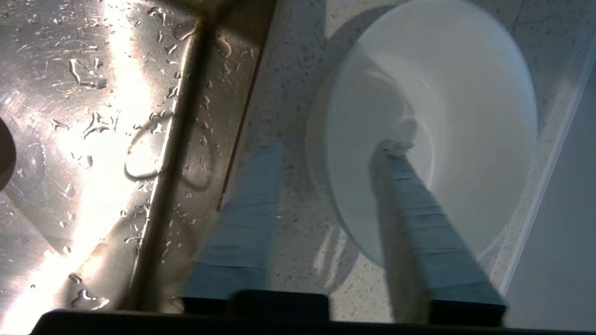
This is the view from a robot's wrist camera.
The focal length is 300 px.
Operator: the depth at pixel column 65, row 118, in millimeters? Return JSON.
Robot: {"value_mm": 296}
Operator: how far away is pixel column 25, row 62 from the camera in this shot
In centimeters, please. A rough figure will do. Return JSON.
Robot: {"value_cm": 28}
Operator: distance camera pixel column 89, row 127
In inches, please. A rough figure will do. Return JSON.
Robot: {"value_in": 12}
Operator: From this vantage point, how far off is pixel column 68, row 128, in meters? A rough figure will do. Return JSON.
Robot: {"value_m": 0.30}
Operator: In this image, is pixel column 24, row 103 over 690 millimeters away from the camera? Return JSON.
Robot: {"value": false}
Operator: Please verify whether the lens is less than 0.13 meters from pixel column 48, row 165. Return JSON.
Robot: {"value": false}
